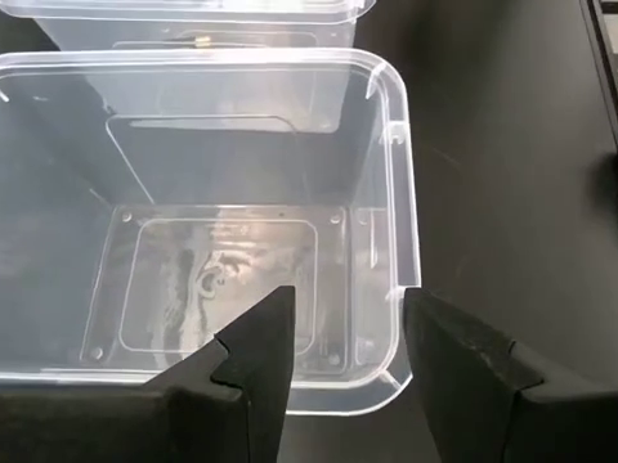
For this photo, is the point at 63,79 or the point at 314,308 closer to the camera?
=> point at 63,79
In three-dimensional space, how far apart are the point at 206,245 and the point at 245,228, in mm? Just the number.
=> 36
How far do you reckon the point at 101,139 is from the point at 314,308, in mm? Just the number.
=> 209
In this picture, how far from the camera is the point at 245,228, in mm? Just the number.
=> 369
